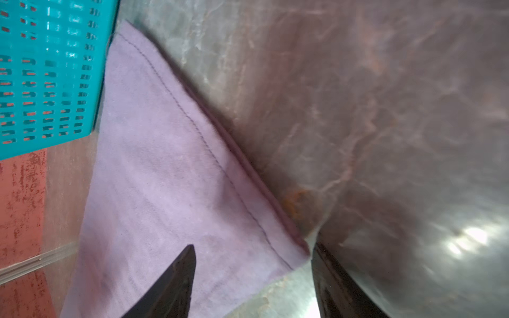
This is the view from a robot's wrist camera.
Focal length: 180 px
Query: Where is the teal perforated basket @ (46,71) vertically relative to where my hand is pointing, in the wrist camera image?
Result: 79 millimeters up
Query: How much do the fingers need to go left or right to get in line with the teal perforated basket @ (46,71)?
Result: 191 millimeters left
Query: Would a 200 millimeters advance of the TCP along its approach vector fall short of the teal perforated basket @ (46,71)? (Y/N)
Result: N
